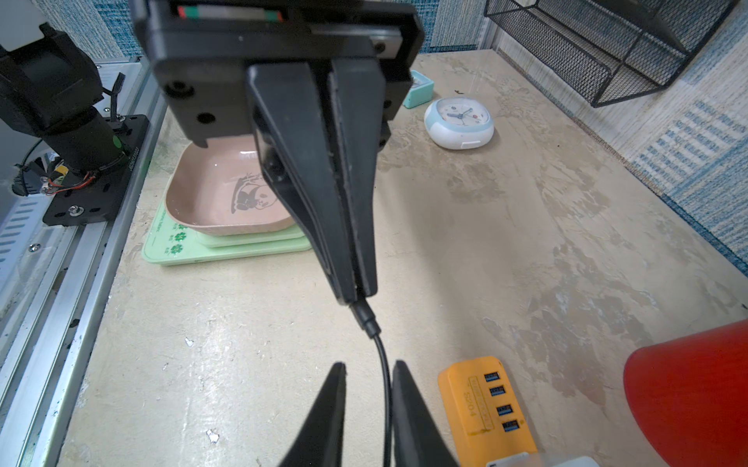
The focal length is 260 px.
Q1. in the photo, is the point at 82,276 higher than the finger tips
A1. yes

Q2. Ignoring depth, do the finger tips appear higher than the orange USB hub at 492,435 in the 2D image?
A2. yes

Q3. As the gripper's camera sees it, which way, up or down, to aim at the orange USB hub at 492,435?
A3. down

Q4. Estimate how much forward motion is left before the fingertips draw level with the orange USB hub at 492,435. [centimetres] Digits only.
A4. 5.1

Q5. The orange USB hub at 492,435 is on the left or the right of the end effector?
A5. right

